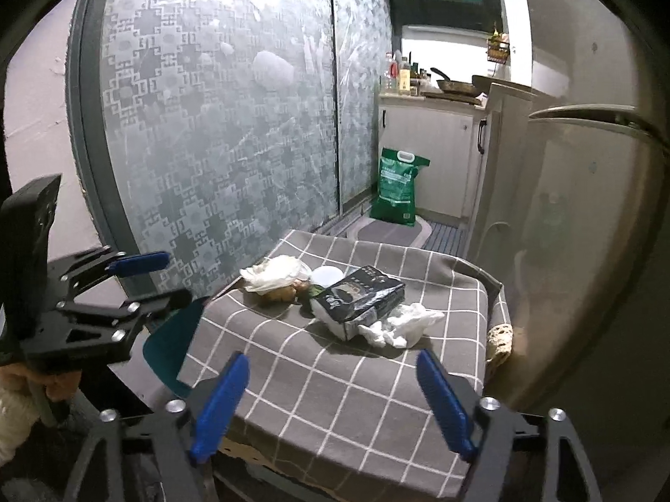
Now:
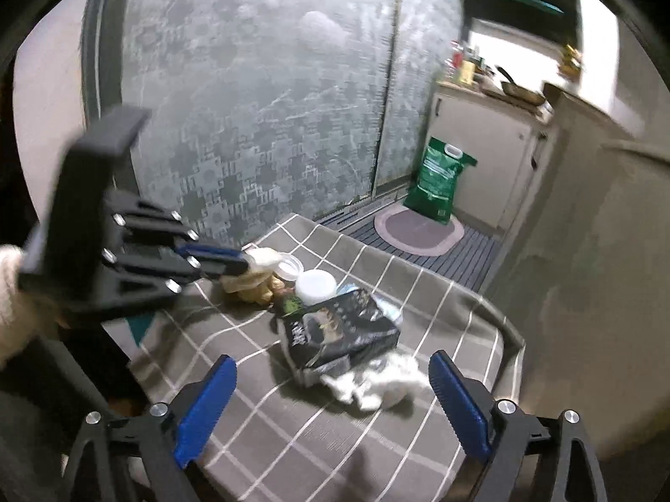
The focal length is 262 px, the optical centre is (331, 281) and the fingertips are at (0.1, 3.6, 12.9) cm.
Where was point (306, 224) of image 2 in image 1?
[304, 235]
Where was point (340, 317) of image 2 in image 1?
[359, 284]
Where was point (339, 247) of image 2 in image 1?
[336, 247]
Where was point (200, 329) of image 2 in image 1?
[244, 325]
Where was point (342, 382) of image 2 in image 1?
[374, 329]
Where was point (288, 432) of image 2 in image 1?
[344, 379]
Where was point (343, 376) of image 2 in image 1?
[374, 325]
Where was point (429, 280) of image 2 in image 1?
[414, 254]
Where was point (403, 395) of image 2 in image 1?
[420, 334]
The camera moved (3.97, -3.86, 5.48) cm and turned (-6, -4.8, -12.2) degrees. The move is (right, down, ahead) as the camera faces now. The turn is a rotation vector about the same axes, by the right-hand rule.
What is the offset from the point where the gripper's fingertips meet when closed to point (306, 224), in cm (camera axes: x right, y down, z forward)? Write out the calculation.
Match in image 1: (304, 235)
Lens distortion: small
With the camera's turn undone = (304, 235) rotated by (6, 4.8, 12.2) degrees = (339, 204)
Disparity in x = 339 - 306 = 33 px
Pixels from centre = 339 - 331 = 8 px
Depth = (focal length * move right - pixels from centre * move ahead) / disparity = (262 * 3.97 - 8 * 5.48) / 33 = (1040.14 - 43.84) / 33 = 996.3 / 33 = 30.2 cm
Right of the camera: about -2.9 cm
Down from the camera: about -6.8 cm
From the fingertips = (right, down, depth) - fingertips = (-2.9, -6.8, 30.2) - (0.1, 3.6, 12.9) = (-3.0, -10.4, 17.3) cm
Would the fingertips close on that exact spot? no
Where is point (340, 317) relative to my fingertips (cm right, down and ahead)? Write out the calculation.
Match in image 1: (359, 284)
Lens distortion: small
With the camera's turn undone = (359, 284) rotated by (6, 4.8, 12.2) degrees = (383, 265)
Disparity in y = 265 - 317 = -52 px
Pixels from centre = 265 - 281 = -16 px
Depth = (focal length * move down - pixels from centre * move ahead) / disparity = (262 * (-3.86) - (-16) * 5.48) / (-52) = (-1011.32 - (-87.68)) / (-52) = -923.64 / (-52) = 17.8 cm
Right of the camera = (x - centre x) * depth / focal length = (340 - 331) * 17.8 / 262 = 0.6 cm
Down from the camera = (y - centre y) * depth / focal length = (317 - 281) * 17.8 / 262 = 2.4 cm
From the fingertips = (right, down, depth) - fingertips = (0.6, 2.4, 17.8) - (0.1, 3.6, 12.9) = (0.5, -1.2, 4.9) cm
Would the fingertips close on that exact spot? no
